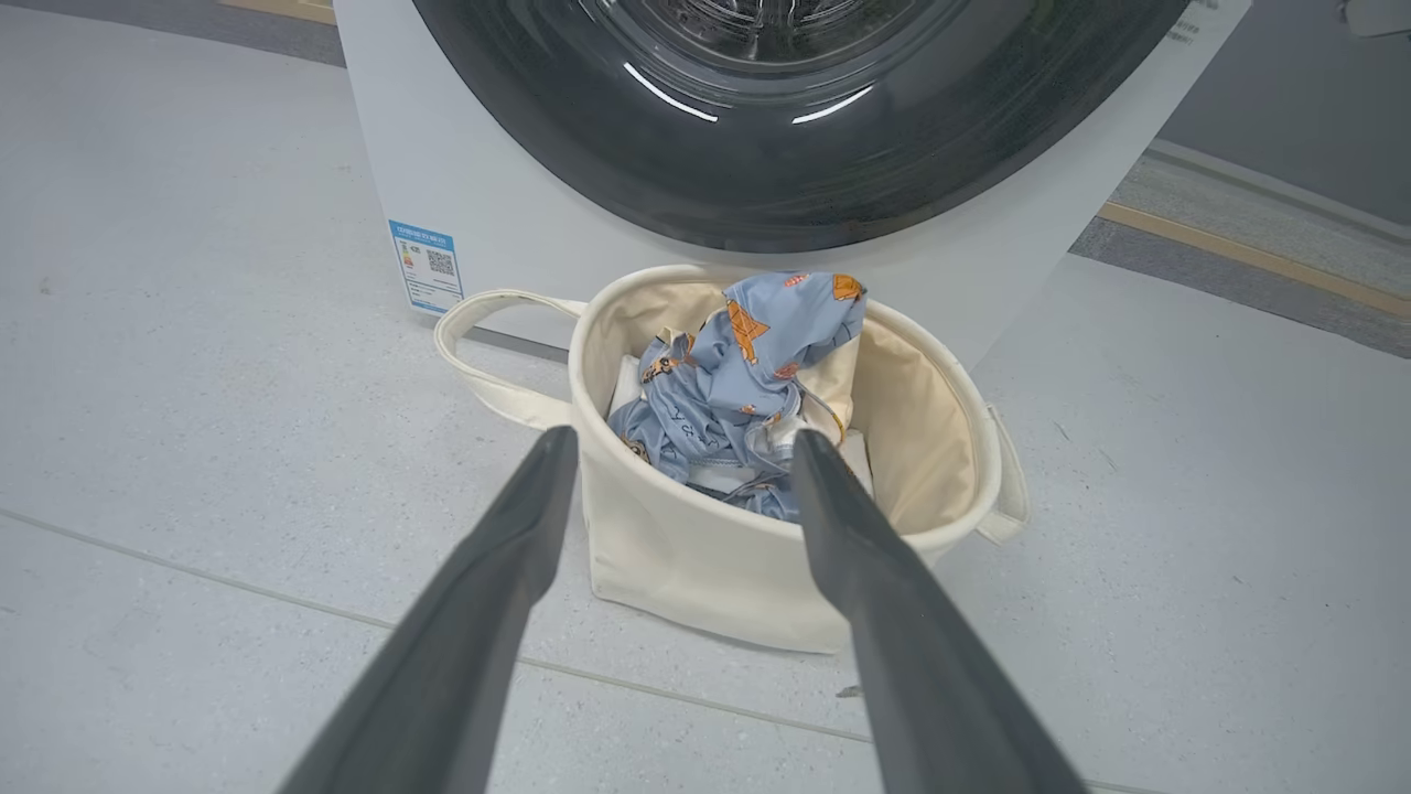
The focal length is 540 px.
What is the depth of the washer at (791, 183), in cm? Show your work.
True span ≈ 62.6 cm
Edges: (376, 183), (1118, 183)
Span in pixels = 1118 - 376 = 742 px
Distance = focal length × true span / span in pixels = 540 × 62.6 / 742 = 45.6 cm
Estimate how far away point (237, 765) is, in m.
0.360
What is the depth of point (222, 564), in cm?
44.8
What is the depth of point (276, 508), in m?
0.487
